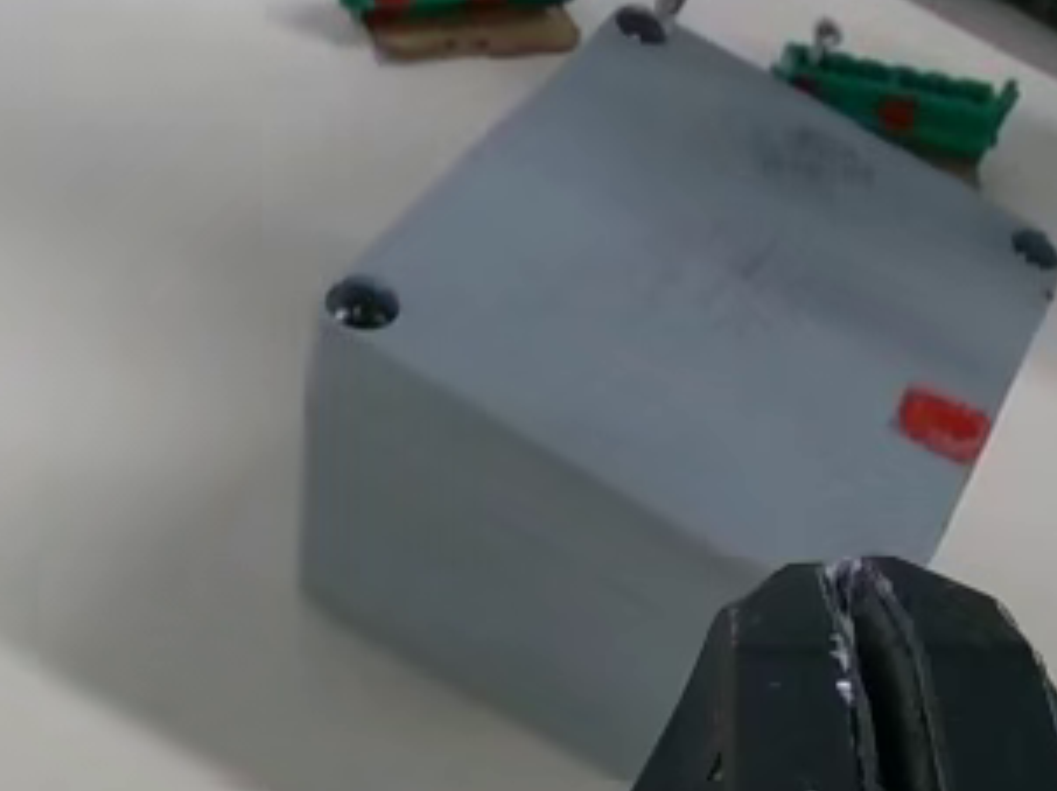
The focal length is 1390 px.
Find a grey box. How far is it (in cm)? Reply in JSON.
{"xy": [684, 344], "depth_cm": 15.7}
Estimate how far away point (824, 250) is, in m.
0.17
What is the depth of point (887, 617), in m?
0.08
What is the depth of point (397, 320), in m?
0.15
